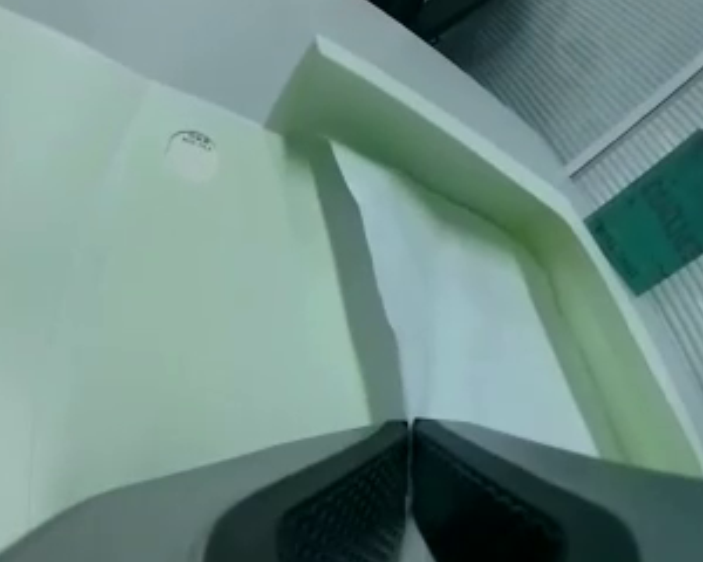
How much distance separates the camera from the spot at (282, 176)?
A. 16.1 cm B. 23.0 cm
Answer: A
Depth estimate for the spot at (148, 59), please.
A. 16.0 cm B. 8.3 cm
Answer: A
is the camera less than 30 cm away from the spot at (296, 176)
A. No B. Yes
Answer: B
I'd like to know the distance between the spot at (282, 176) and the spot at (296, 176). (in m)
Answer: 0.007 m
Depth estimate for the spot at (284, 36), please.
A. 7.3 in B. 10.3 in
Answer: B
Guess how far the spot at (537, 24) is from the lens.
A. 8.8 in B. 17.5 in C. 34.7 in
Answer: C
